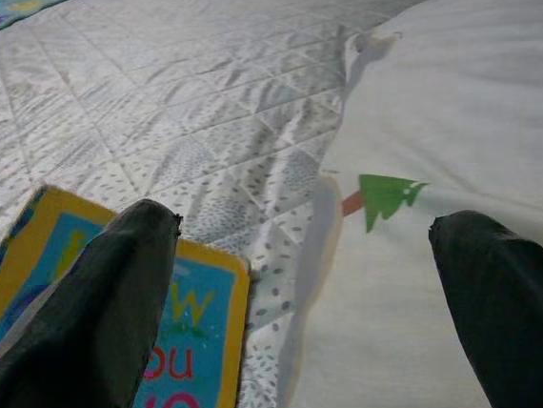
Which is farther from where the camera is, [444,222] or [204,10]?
[204,10]

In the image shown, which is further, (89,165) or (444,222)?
(89,165)

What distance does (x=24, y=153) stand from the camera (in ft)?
1.75

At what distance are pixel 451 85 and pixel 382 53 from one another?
137 millimetres

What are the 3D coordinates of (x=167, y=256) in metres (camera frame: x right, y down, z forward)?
(-0.025, 0.013, 0.094)

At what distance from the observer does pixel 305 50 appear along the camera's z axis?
30.26 inches

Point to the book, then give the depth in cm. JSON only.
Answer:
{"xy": [175, 353], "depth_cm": 27.9}

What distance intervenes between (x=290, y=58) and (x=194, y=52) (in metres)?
0.21

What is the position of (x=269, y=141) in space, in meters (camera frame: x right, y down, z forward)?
(-0.003, -0.082, 0.515)

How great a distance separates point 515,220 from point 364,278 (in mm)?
67

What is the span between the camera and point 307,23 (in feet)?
2.96

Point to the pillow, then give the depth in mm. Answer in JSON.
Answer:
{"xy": [466, 123], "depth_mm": 205}

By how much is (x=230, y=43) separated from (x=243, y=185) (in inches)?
19.91

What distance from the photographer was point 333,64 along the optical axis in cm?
70.3

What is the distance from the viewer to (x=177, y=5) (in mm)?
1137

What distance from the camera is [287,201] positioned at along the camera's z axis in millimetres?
419

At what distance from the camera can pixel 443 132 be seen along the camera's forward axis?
21.0 cm

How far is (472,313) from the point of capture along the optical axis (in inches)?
3.26

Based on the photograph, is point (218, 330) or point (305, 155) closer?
point (218, 330)
